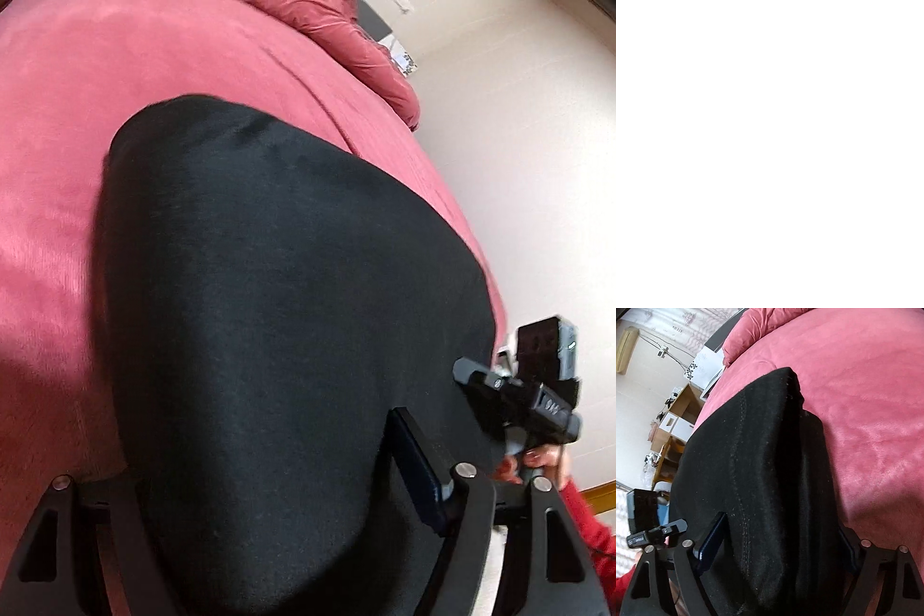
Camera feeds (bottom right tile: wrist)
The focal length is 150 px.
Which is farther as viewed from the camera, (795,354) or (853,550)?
(795,354)

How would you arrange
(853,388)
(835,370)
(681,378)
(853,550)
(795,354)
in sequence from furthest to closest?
(681,378) → (795,354) → (835,370) → (853,388) → (853,550)

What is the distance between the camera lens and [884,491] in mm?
79

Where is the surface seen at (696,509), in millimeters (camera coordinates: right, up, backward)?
(-83, -51, -143)

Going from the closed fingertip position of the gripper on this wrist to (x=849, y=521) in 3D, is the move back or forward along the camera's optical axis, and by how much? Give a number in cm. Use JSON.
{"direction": "back", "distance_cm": 3.7}

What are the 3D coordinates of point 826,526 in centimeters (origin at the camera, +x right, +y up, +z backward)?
(3.2, -3.7, -7.3)

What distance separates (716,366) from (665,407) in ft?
3.17

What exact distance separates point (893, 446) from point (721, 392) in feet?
1.91

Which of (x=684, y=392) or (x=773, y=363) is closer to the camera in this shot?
(x=773, y=363)

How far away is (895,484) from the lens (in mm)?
74

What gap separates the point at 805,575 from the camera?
0.06 m

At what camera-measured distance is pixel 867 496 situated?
0.284ft

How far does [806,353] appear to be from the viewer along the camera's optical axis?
0.692ft

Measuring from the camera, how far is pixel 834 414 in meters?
0.13

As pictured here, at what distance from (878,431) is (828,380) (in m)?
0.09

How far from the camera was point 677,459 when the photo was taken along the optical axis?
4.971 ft

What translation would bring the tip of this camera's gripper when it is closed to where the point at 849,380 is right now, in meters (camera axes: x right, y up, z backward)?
(0.082, 0.143, -0.004)

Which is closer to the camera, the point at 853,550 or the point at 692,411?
the point at 853,550

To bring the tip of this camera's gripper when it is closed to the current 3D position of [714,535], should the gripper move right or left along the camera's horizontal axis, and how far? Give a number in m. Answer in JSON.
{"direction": "left", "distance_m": 0.042}

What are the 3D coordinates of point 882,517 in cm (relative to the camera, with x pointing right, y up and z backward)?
(7.7, -3.6, -7.3)

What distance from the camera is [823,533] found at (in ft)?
0.23

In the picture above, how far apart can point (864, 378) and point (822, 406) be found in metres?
0.06

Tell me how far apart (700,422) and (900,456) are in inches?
25.76

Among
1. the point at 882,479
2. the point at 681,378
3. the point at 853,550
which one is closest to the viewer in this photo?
the point at 853,550

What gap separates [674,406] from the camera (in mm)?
1596

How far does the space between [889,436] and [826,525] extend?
8.7 cm

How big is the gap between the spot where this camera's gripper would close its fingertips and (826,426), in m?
0.10
